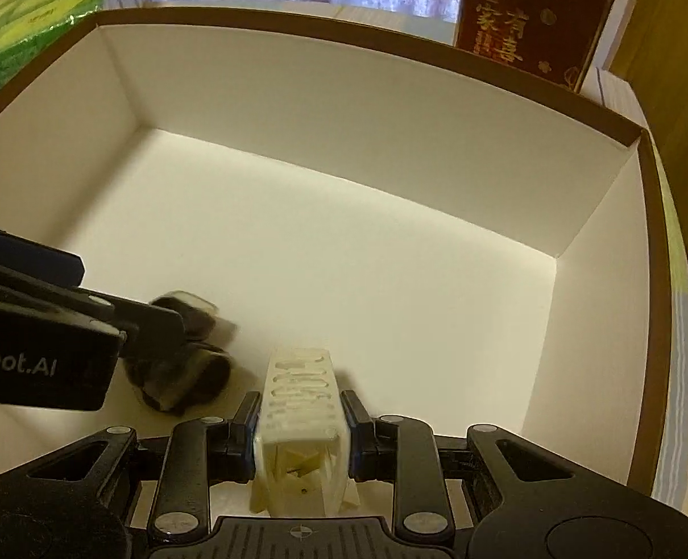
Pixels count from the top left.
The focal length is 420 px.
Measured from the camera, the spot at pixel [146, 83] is 0.259 m away.
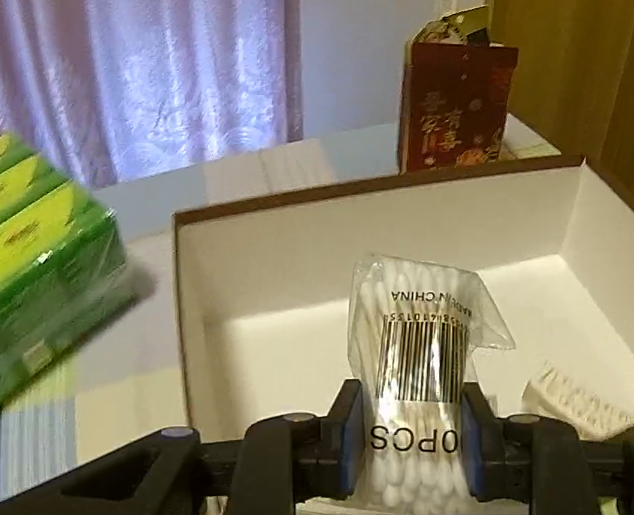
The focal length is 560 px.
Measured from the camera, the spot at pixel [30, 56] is 1.195 m away.
